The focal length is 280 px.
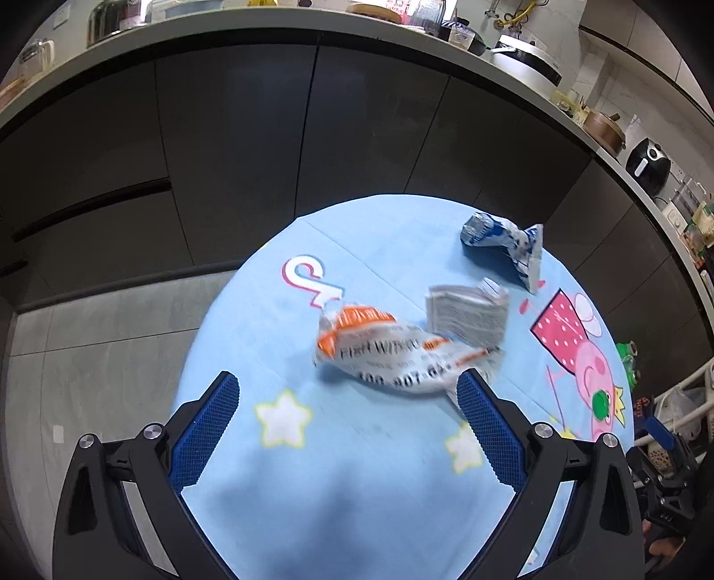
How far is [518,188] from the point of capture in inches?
36.16

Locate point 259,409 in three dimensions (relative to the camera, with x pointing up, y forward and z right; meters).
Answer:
(-0.071, 0.161, -0.059)

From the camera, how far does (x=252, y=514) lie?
4.78 inches

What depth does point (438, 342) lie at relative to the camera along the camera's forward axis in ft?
0.654

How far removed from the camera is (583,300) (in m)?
0.309

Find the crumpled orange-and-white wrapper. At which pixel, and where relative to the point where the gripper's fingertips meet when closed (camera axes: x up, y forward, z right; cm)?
[393, 357], offset (-0.2, 4.3, 2.8)

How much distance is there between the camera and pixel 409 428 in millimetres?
175

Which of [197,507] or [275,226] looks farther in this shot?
[275,226]

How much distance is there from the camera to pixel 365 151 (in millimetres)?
643

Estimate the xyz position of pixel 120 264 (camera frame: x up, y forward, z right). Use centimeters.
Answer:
(11.6, 64.6, -73.9)

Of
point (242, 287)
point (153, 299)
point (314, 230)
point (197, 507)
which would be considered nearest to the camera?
point (197, 507)

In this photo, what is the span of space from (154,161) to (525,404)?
0.788 metres

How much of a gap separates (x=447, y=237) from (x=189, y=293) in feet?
2.705

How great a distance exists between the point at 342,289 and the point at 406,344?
2.98 inches

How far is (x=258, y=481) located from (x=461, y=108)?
0.854m

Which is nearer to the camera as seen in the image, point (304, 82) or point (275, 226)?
point (304, 82)

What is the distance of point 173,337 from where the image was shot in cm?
71.8

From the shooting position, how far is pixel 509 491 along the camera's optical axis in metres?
0.153
